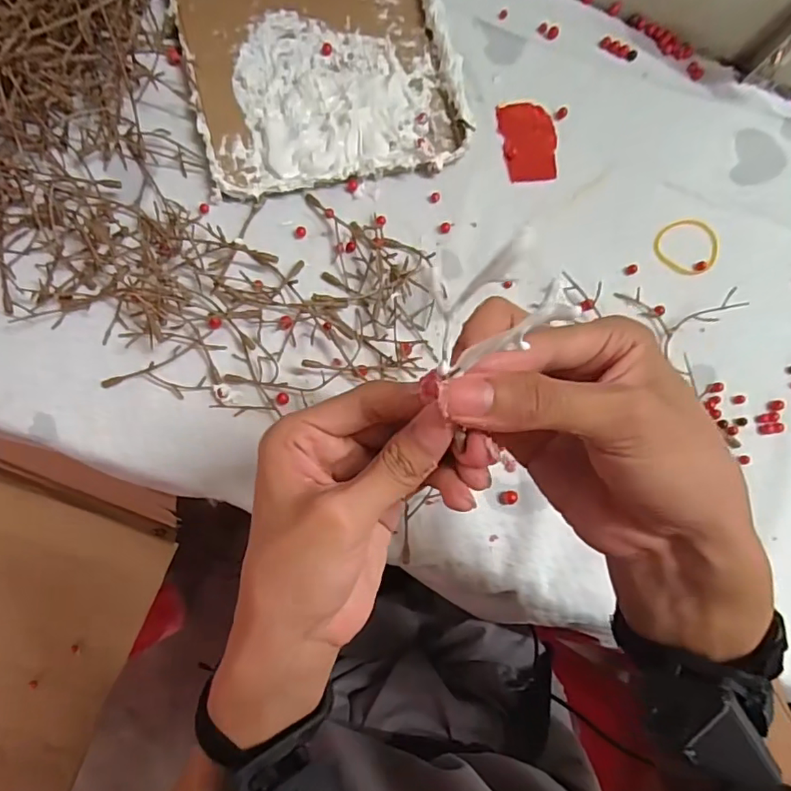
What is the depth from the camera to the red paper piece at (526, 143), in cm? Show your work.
Edges: (526, 102), (526, 183)
Physical span across the view ≈ 6.2 cm
Span in pixels = 183 − 102 = 81 px
Focal length ≈ 530 px
Distance = focal length × physical span / span in pixels = 530 × 6.2 / 81 = 40.6 cm
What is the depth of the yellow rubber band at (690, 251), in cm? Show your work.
Edges: (652, 247), (719, 247)
Physical span across the view ≈ 5.2 cm
Span in pixels = 719 − 652 = 67 px
Distance = focal length × physical span / span in pixels = 530 × 5.2 / 67 = 41.1 cm
